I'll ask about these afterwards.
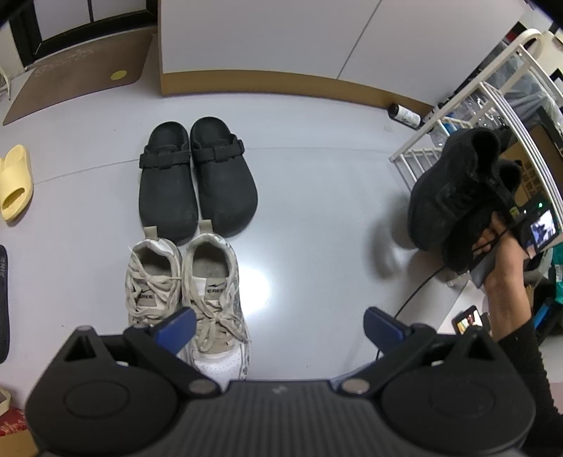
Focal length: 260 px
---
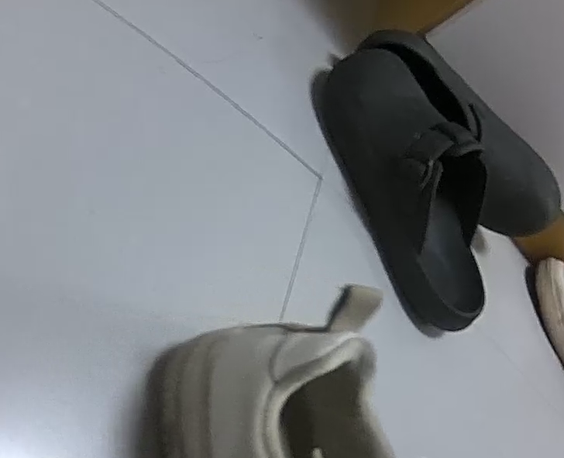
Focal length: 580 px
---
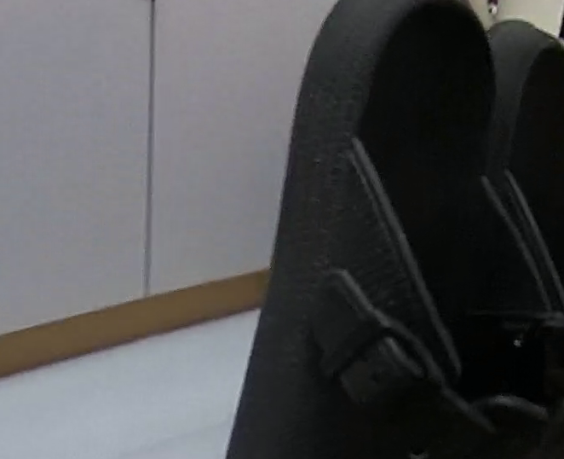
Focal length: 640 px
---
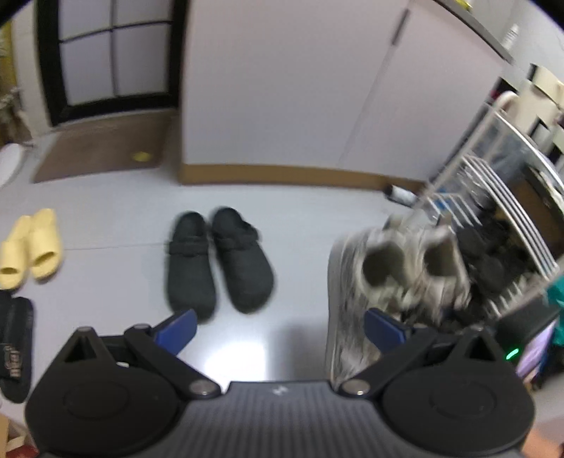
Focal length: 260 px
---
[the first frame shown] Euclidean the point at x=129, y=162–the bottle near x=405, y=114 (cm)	86.9
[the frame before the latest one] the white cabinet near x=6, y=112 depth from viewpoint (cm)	64.5
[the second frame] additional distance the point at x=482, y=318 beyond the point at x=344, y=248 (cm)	12.7
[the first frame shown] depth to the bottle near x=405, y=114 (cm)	75.4
